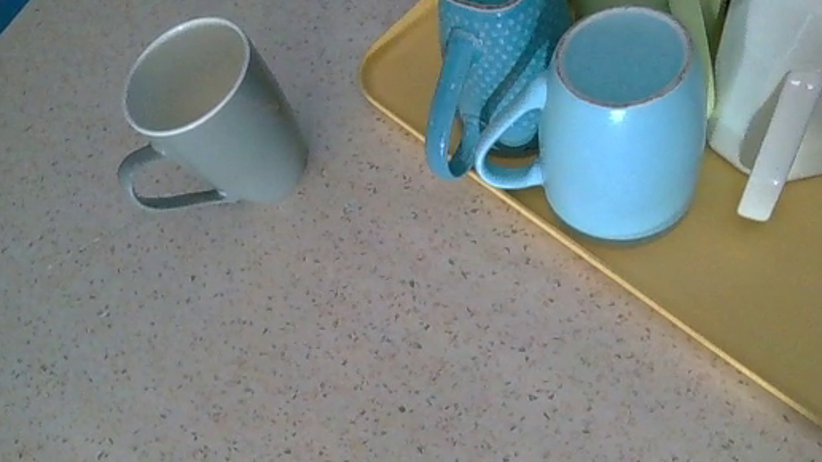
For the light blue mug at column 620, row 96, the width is 88 millimeters.
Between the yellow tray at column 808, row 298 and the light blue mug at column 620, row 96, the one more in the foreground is the light blue mug.
